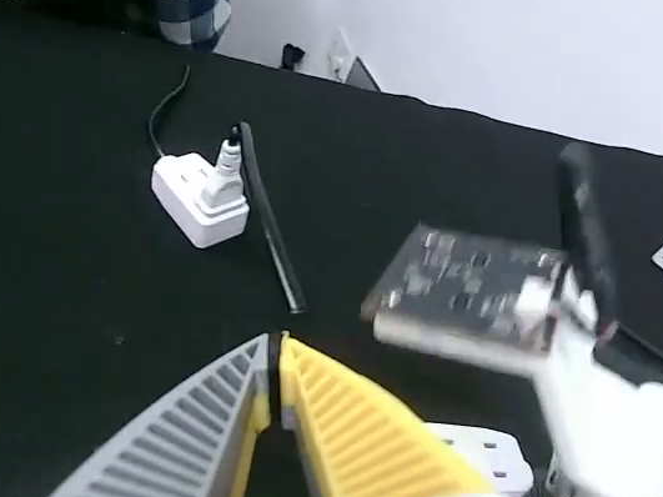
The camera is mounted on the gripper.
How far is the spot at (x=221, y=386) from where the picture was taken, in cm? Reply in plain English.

The range from the camera to the spot at (x=221, y=386) is 11.1 centimetres.

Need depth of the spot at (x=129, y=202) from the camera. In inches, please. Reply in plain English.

Seen from the camera, the spot at (x=129, y=202) lies at a depth of 10.8 inches.

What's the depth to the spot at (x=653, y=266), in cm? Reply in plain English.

The spot at (x=653, y=266) sits 43.1 centimetres from the camera.

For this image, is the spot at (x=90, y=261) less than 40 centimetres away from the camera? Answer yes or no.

Yes

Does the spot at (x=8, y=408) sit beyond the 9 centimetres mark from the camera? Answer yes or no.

Yes

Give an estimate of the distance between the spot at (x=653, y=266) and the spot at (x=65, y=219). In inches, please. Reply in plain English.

The segment joining the spot at (x=653, y=266) and the spot at (x=65, y=219) has a length of 15.8 inches.

